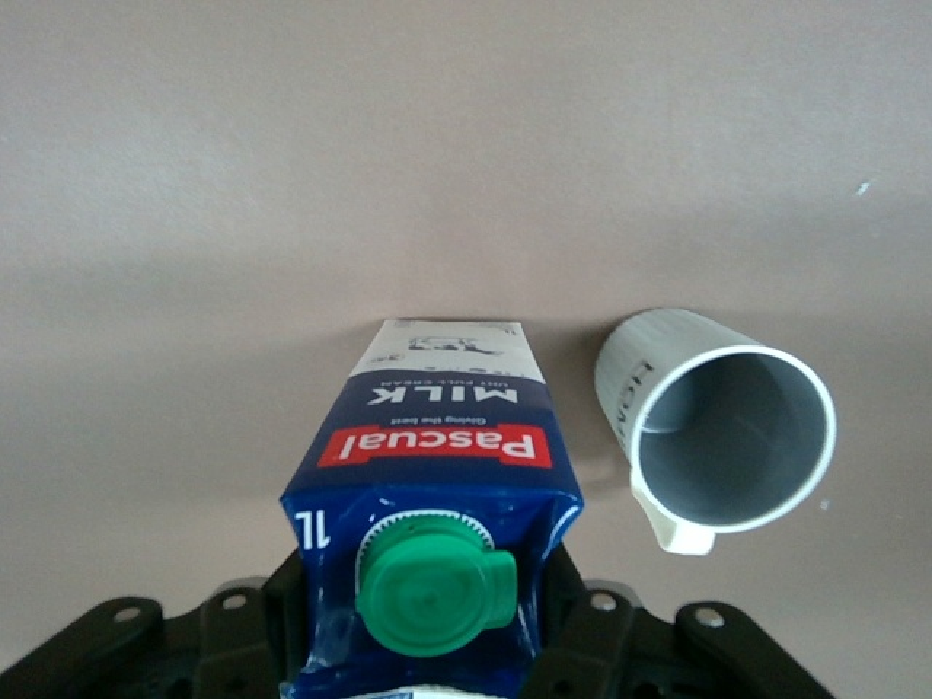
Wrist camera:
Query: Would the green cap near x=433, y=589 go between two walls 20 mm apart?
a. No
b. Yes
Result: a.
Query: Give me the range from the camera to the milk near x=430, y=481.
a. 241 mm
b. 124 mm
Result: b.
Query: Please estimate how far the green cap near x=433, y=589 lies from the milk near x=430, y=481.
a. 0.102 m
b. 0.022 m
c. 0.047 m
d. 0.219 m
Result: b.
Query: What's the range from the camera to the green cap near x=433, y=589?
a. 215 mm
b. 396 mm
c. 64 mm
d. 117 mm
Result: d.
